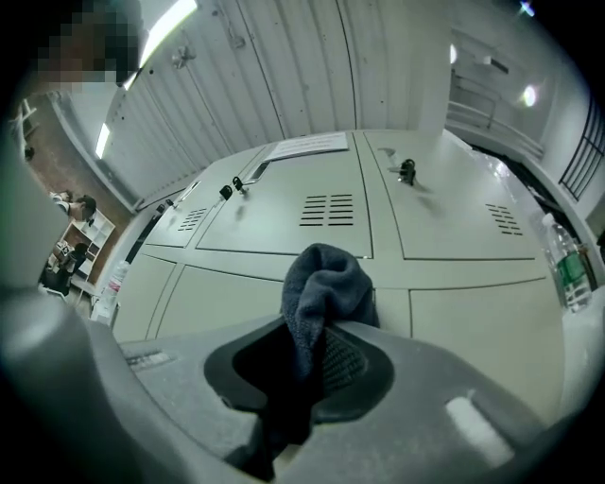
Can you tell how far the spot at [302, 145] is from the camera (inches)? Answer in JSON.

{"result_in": 14.0}

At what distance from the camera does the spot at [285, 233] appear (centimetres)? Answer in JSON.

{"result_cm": 17.7}

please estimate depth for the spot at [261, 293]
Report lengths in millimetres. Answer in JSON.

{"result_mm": 138}

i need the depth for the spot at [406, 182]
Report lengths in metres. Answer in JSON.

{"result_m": 0.183}

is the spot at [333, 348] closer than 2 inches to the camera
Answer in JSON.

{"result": false}

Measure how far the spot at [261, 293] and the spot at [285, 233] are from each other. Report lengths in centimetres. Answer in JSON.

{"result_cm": 7.7}

